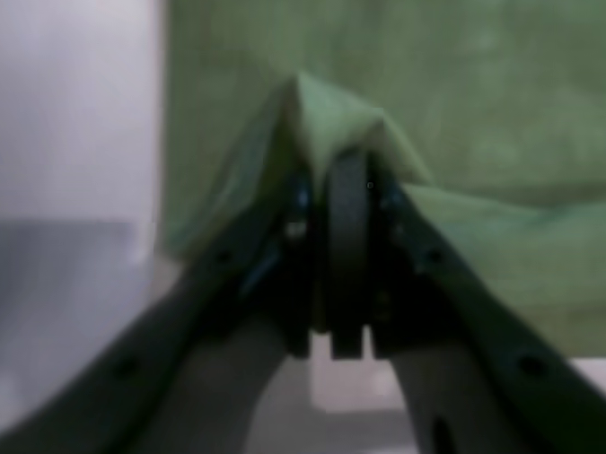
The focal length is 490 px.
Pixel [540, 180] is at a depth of 14.3 centimeters.
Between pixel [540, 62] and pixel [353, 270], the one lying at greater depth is pixel [540, 62].
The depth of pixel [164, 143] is 13.5 centimeters.
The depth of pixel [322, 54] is 13.4 centimeters.
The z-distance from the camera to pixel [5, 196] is 13.3 centimeters.
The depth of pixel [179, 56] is 13.1 centimeters.
